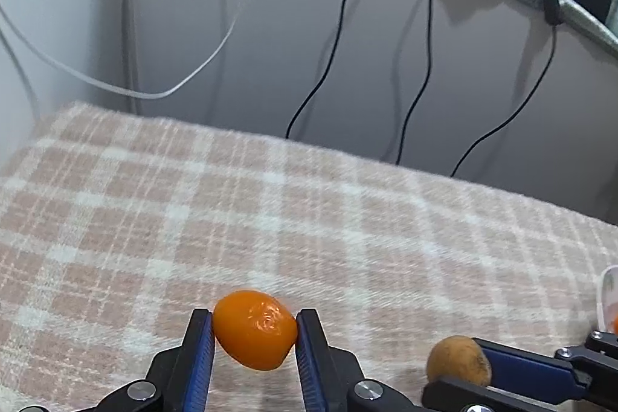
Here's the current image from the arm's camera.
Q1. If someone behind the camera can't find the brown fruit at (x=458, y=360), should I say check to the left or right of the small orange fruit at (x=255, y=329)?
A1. right

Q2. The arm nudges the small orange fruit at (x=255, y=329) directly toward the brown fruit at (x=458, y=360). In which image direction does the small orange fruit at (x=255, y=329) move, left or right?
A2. right

